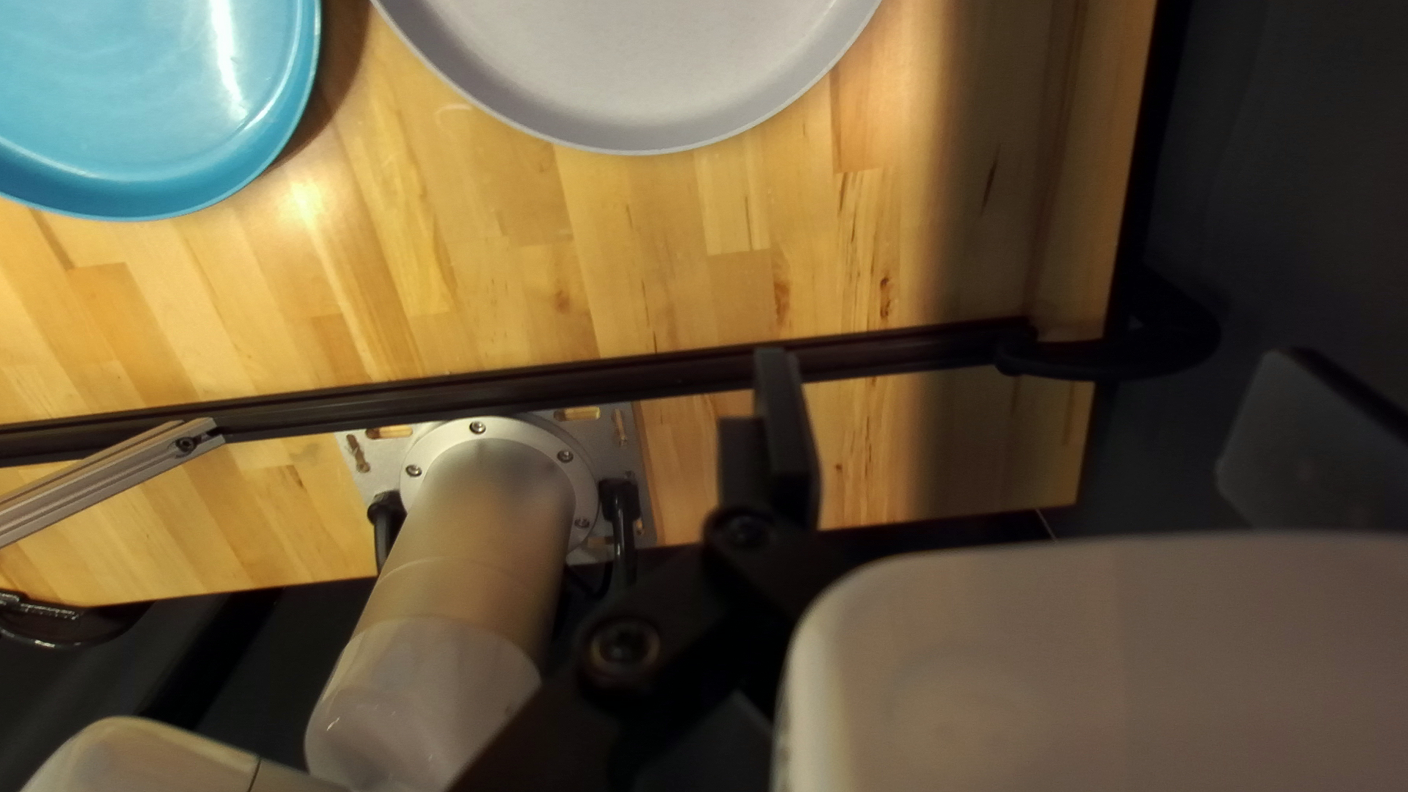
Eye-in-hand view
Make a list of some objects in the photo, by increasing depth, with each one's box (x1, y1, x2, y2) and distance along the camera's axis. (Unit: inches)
1. light gray plate: [375, 0, 880, 155]; 14.9 in
2. blue plate: [0, 0, 320, 220]; 15.1 in

